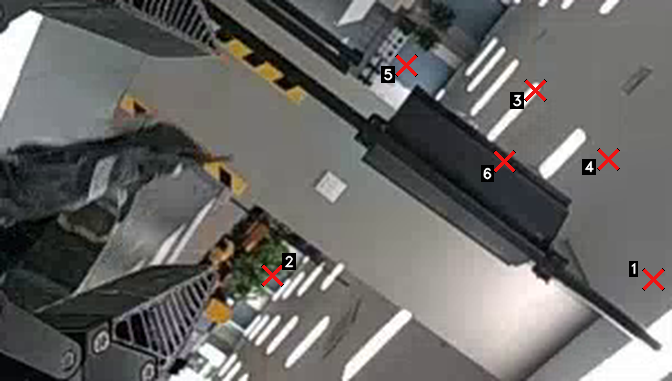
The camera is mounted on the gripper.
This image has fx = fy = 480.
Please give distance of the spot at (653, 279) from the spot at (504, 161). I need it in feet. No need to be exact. 4 feet
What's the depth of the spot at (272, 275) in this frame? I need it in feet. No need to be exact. 33 feet
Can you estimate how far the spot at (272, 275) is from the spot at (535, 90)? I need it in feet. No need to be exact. 21 feet
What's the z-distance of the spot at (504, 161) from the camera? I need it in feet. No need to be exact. 5 feet
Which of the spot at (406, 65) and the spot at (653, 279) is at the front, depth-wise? the spot at (653, 279)
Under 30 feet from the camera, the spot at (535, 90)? yes
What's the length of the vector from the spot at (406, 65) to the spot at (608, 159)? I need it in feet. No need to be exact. 34 feet
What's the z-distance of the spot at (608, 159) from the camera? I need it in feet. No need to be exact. 11 feet
